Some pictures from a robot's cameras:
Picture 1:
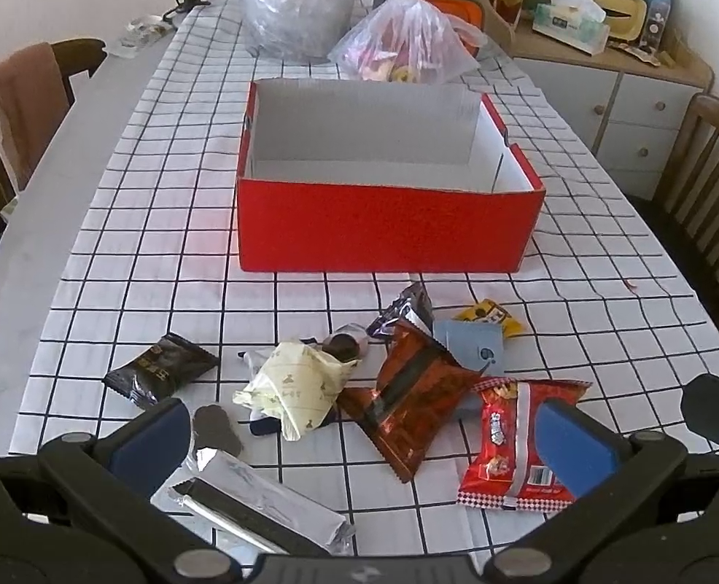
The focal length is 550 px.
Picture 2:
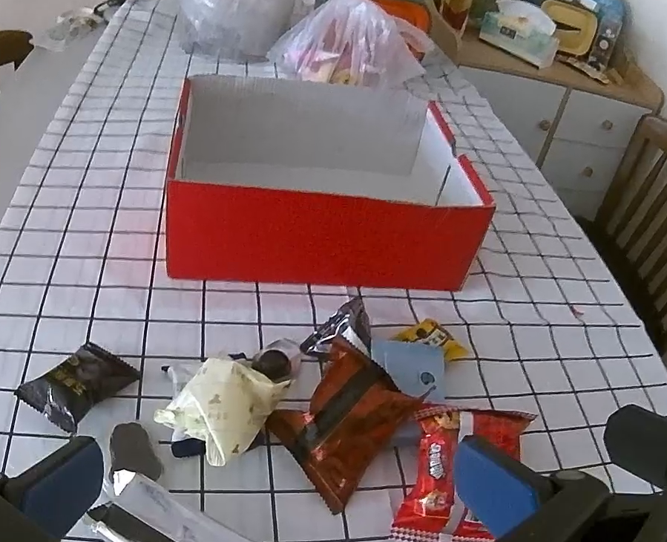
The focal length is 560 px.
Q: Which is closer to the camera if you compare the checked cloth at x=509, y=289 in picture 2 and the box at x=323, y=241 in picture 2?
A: Looking at the checked cloth at x=509, y=289 in picture 2 and the box at x=323, y=241 in picture 2, the camera sits closer to the box.
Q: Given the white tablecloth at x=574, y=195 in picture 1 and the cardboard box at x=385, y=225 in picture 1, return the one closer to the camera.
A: Looking at the white tablecloth at x=574, y=195 in picture 1 and the cardboard box at x=385, y=225 in picture 1, what sits nearer the lens is the cardboard box.
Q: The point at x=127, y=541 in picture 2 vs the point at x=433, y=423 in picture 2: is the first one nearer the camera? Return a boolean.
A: True
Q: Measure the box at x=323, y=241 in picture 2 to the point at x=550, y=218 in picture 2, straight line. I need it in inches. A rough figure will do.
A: A string stretched from the box at x=323, y=241 in picture 2 to the point at x=550, y=218 in picture 2 would measure 14in.
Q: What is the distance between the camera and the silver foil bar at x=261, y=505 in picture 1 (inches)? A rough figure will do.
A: The silver foil bar at x=261, y=505 in picture 1 appears at a camera distance of 13in.
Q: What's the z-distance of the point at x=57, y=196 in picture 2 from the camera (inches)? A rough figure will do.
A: The z-distance from the camera to the point at x=57, y=196 in picture 2 is 21in.
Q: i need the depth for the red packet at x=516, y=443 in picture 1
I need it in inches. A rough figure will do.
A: Measured from the camera, the red packet at x=516, y=443 in picture 1 is 14in away.
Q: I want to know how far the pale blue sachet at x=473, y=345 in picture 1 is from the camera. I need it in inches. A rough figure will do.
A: Measured from the camera, the pale blue sachet at x=473, y=345 in picture 1 is 17in away.
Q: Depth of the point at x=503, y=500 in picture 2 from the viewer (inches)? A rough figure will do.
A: Measured from the camera, the point at x=503, y=500 in picture 2 is 4in away.
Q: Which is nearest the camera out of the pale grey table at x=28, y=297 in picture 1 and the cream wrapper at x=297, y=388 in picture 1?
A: For the pale grey table at x=28, y=297 in picture 1 versus the cream wrapper at x=297, y=388 in picture 1, closer to the camera is the cream wrapper.
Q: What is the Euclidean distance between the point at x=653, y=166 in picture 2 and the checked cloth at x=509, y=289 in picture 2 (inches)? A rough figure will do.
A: Between the point at x=653, y=166 in picture 2 and the checked cloth at x=509, y=289 in picture 2, the distance is 35in.
